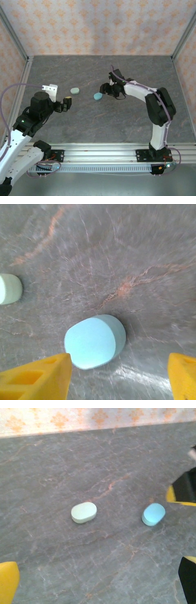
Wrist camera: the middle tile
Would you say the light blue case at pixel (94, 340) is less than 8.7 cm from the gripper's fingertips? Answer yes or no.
Yes
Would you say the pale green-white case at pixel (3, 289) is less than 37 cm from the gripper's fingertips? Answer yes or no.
Yes
